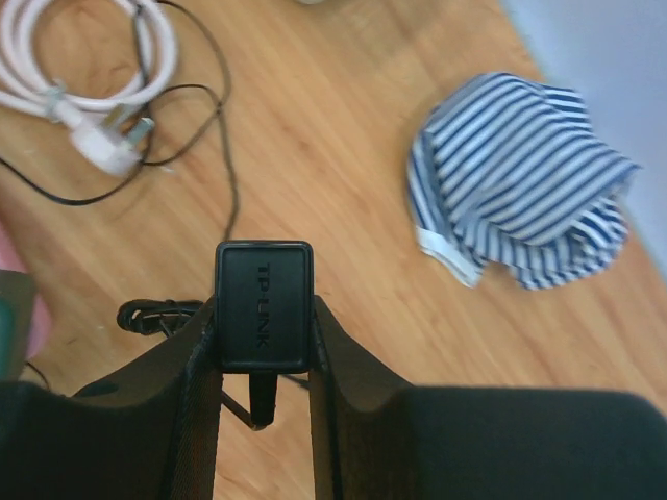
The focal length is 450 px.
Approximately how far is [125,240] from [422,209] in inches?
8.58

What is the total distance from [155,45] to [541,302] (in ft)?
1.287

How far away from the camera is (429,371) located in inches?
14.65

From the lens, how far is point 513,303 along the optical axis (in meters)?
0.422

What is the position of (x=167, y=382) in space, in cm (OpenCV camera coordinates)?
(-2.9, 2.3, 7.5)

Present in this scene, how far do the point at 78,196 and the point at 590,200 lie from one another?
0.329 metres

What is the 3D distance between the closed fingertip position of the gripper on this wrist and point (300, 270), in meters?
0.036

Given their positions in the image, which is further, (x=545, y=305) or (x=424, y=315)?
(x=545, y=305)

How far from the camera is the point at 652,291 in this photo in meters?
0.528

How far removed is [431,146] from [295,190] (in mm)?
105

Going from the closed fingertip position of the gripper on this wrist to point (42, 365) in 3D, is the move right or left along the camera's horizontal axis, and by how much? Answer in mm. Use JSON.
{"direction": "left", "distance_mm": 144}

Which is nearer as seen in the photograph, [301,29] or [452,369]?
[301,29]

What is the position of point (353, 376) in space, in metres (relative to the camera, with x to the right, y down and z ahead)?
(0.003, 0.023, 0.082)

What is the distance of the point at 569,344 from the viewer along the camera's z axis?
0.456 metres

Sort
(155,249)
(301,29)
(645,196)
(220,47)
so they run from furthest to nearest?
(645,196)
(301,29)
(220,47)
(155,249)

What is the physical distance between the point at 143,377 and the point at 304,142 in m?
0.272

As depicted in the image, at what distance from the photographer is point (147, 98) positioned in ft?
0.844

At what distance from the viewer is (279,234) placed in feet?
1.034

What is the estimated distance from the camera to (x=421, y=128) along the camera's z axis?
0.348 metres

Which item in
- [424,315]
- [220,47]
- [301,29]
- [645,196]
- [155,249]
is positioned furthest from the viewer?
[645,196]

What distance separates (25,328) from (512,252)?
12.58 inches

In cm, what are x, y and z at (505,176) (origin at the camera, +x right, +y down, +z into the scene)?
(12.0, -5.2, 32.7)

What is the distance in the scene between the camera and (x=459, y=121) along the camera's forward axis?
0.335 meters

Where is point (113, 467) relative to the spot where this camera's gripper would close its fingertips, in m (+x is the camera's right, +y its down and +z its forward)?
(-0.005, 0.008, -0.095)

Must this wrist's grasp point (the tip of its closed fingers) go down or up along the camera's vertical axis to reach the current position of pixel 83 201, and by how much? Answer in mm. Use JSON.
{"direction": "up", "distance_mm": 48}

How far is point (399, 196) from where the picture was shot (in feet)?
1.208

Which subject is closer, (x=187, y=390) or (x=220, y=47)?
(x=187, y=390)
